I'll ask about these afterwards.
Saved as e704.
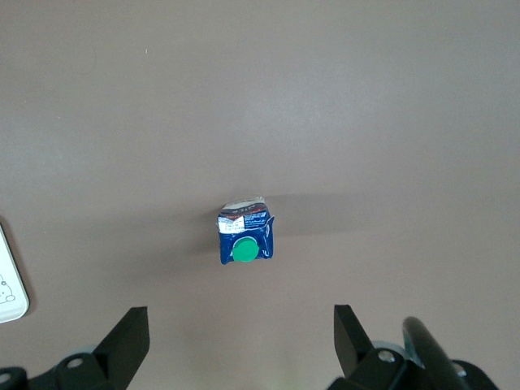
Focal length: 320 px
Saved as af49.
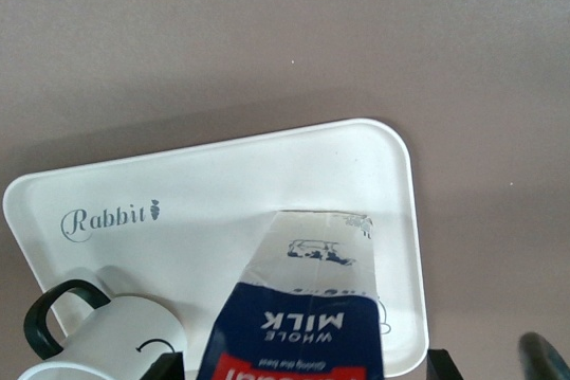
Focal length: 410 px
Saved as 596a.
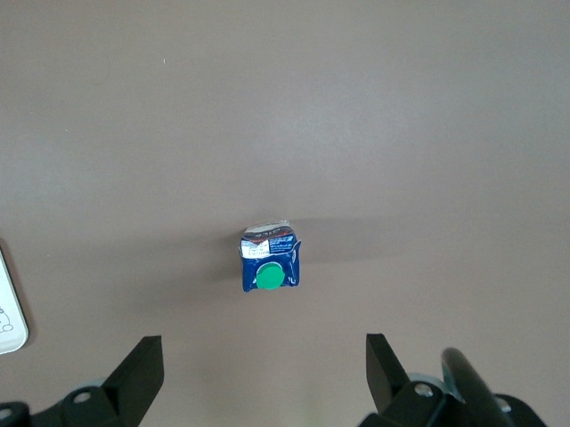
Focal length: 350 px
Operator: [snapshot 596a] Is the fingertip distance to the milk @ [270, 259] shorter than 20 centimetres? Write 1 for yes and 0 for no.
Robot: 0
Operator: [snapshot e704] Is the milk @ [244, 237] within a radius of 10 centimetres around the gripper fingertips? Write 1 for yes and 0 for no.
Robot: 0
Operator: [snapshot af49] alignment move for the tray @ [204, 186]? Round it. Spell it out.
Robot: Eight centimetres to the left / six centimetres up
